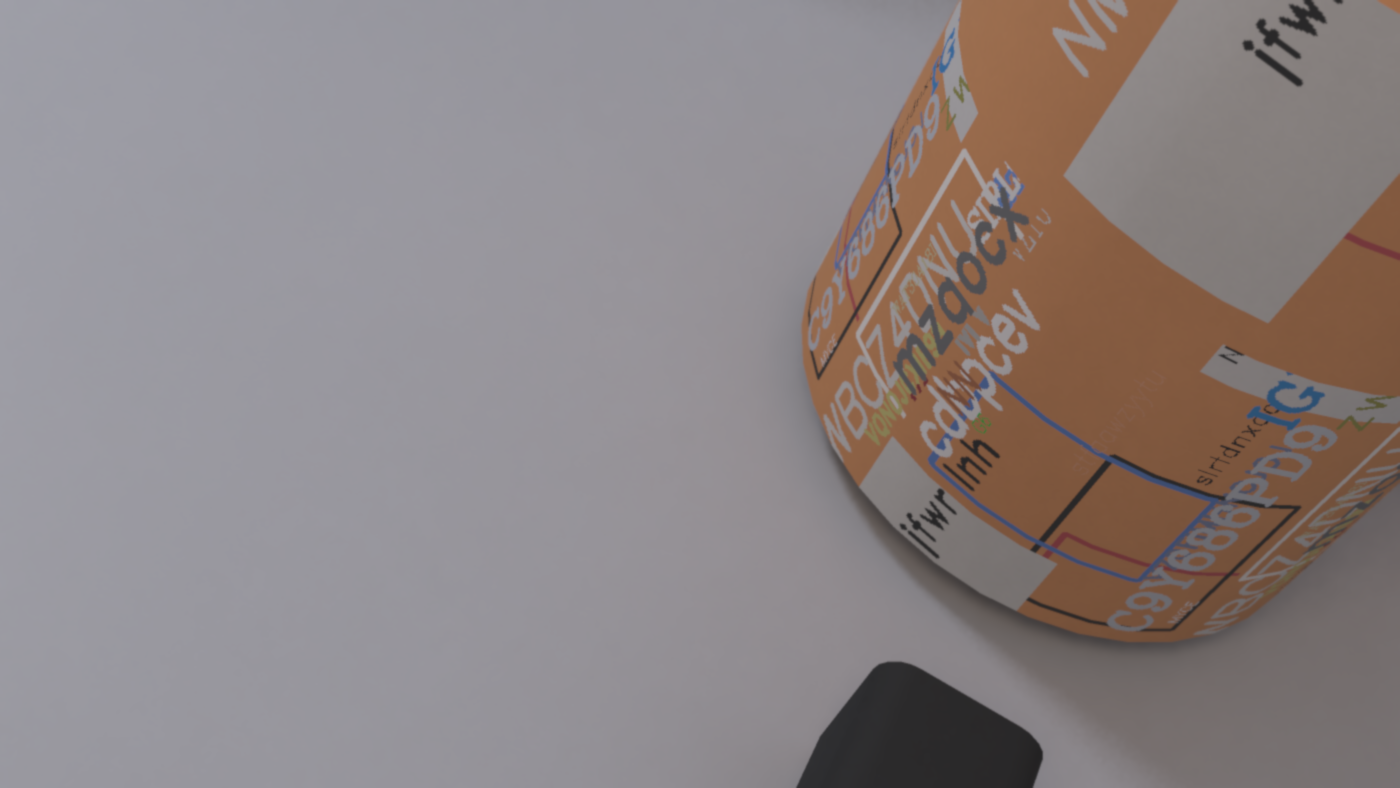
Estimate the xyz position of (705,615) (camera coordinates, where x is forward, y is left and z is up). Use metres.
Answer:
(0.219, -0.001, -0.030)

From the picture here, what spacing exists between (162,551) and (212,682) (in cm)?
1.9

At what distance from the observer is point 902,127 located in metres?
0.221

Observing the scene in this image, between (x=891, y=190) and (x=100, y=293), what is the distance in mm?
108

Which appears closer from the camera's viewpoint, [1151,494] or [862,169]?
[1151,494]

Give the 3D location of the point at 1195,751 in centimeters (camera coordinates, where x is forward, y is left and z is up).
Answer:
(22.9, -7.0, -5.0)

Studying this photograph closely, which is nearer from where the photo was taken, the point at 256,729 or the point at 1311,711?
the point at 256,729

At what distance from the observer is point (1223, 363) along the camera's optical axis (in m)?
0.186

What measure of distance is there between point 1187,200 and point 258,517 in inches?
4.69

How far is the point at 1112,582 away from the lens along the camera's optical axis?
21.8cm

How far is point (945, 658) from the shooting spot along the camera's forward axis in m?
0.226

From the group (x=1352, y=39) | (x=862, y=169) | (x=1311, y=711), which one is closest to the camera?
(x=1352, y=39)

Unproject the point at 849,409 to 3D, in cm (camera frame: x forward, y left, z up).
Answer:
(23.0, -2.1, -0.2)

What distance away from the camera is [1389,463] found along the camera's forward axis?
7.97 inches

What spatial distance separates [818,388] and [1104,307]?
58 millimetres

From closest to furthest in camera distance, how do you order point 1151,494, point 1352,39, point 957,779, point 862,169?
point 1352,39 → point 957,779 → point 1151,494 → point 862,169

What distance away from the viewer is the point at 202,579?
0.200 meters

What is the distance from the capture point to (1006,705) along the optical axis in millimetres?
224

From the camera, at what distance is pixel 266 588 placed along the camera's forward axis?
0.202 meters

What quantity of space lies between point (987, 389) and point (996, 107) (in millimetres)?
36

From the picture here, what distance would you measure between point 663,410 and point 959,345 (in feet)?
0.164

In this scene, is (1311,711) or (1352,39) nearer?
(1352,39)

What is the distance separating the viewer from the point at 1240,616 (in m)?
0.235
